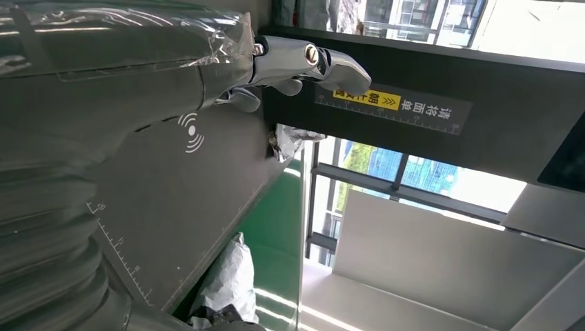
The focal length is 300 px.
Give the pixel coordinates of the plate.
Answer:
[172,187]

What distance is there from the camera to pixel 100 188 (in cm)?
25.2
